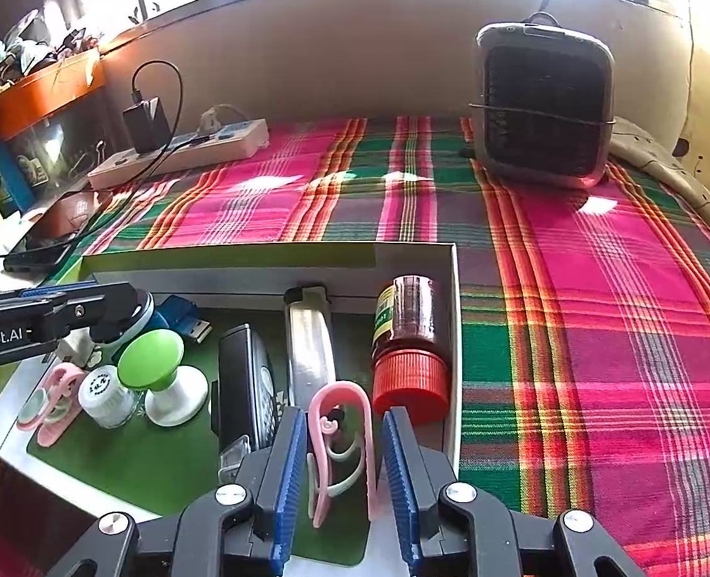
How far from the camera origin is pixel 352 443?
131 mm

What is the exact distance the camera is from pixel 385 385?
5.15 inches

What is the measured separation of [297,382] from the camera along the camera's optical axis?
0.155 m

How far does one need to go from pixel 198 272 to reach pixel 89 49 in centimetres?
59.3

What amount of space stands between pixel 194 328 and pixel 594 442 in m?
0.194

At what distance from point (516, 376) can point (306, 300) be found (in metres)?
0.106

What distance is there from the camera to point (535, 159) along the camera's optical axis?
10.91 inches

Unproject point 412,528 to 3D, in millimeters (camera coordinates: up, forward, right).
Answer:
(-48, 67, 12)

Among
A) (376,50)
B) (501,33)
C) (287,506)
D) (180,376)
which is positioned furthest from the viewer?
(376,50)

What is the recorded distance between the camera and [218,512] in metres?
0.067

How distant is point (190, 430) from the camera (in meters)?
0.152

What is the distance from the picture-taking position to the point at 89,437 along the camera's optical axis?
0.493 feet

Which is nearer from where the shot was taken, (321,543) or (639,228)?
(321,543)

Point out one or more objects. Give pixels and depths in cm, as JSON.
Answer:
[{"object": "silver tube", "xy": [308, 339], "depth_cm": 17.2}, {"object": "black remote", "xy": [248, 390], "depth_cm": 13.4}, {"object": "pink hook-shaped clip", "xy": [366, 435], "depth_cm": 12.1}, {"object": "red-capped bottle", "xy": [409, 352], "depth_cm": 13.6}, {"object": "open box", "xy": [266, 258], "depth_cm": 19.8}, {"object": "green-topped knob", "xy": [156, 366], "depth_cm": 14.3}]

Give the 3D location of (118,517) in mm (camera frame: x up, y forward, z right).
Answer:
(-46, 59, -49)

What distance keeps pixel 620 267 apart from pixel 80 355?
0.327 m

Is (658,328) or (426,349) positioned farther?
(658,328)

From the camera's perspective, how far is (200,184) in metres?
0.370
